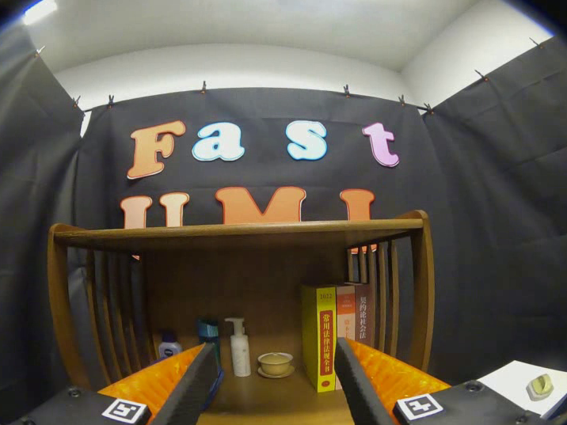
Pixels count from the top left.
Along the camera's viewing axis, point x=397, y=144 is 135.8 centimetres out.
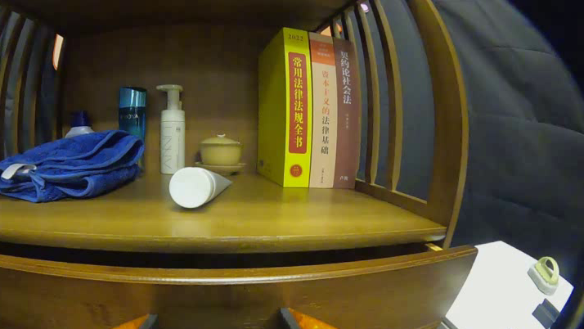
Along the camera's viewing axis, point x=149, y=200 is 23.6 centimetres out.
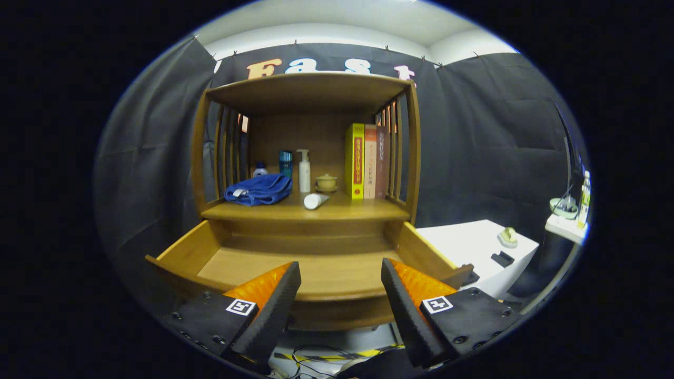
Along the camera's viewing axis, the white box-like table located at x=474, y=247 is 46.2 centimetres out.
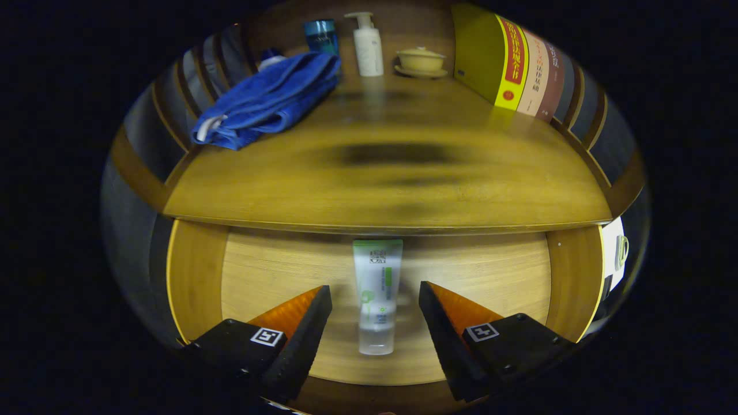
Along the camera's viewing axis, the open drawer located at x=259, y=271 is 20.8 centimetres out.
